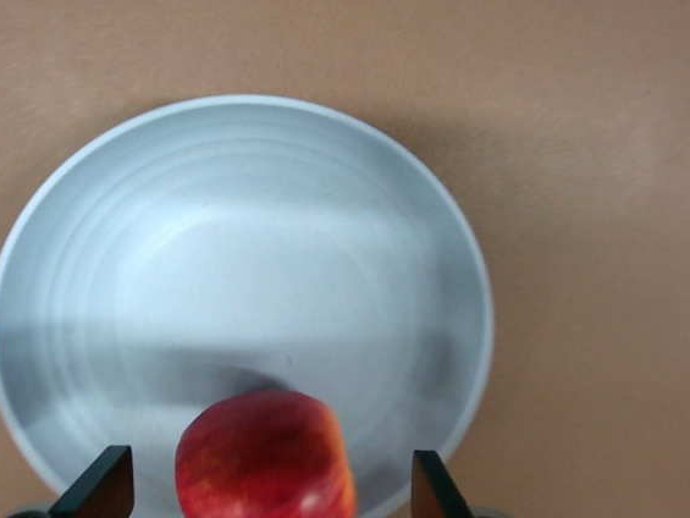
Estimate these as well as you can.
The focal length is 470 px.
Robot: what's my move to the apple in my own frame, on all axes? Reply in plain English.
It's 0.003 meters left, 0.003 meters up and 0.004 meters back.

